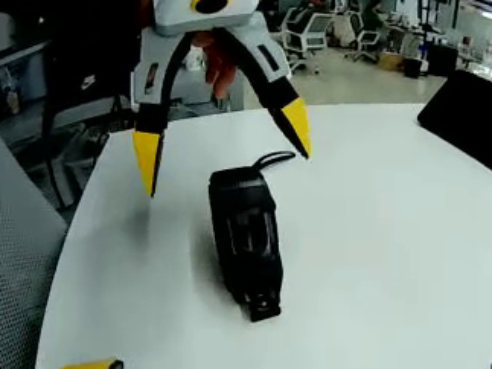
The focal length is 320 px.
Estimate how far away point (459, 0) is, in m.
4.463
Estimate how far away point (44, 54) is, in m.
0.866
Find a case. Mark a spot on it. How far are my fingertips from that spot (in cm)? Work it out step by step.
Where the fingertips would meet: at (303, 362), depth: about 12.5 cm
Case: at (249, 237), depth: about 22.6 cm
Ahead = object depth - fingertip depth = 22.6 - 12.5 = 10.1 cm
Right of the fingertips: about -3.6 cm
Down from the fingertips: about -4.6 cm
Straight-line distance = sqrt(ahead^2 + right^2 + down^2) = sqrt(10.1^2 + (-3.6)^2 + (-4.6)^2) = 11.7 cm
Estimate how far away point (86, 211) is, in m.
0.332
